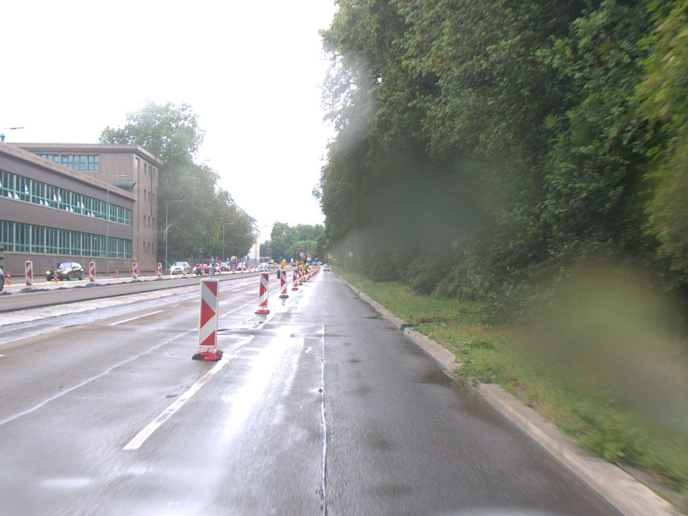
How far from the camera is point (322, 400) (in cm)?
888

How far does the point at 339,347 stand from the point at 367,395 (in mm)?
5372

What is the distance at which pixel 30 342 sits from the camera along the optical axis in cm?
1415

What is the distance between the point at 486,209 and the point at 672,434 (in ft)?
30.3

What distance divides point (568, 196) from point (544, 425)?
24.6 feet

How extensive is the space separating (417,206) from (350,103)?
31.3 metres

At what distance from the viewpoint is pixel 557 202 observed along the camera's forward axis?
13.6 meters

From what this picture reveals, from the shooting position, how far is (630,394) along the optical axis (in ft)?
26.1

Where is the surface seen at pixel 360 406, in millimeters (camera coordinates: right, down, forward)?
(183, 1596, 8642)

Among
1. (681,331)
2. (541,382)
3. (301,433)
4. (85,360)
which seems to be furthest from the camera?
(681,331)

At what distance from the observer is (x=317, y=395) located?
9.20m

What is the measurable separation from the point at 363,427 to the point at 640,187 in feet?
27.8

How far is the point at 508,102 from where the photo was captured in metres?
16.1

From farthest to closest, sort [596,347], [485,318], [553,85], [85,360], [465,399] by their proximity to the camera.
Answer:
[485,318] > [553,85] > [85,360] > [596,347] > [465,399]

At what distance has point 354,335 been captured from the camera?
17.1 m

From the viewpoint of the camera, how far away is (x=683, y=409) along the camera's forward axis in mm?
7143

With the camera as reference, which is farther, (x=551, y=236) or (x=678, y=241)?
(x=551, y=236)

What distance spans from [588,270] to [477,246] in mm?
3664

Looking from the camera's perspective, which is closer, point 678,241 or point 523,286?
point 678,241

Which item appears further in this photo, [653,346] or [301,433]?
[653,346]

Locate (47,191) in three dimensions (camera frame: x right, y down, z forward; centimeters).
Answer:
(-2820, -599, 7278)

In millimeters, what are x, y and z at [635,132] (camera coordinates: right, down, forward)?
(4556, -1868, 11988)

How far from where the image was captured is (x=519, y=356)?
11.3m
